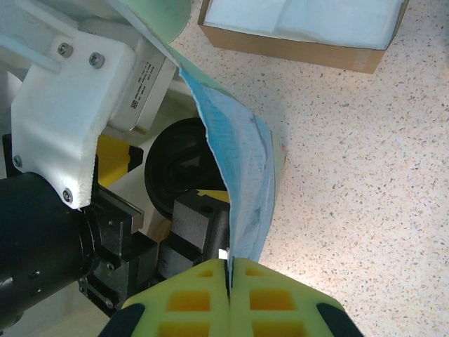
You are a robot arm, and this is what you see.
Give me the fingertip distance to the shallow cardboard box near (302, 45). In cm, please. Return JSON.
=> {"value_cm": 27.6}
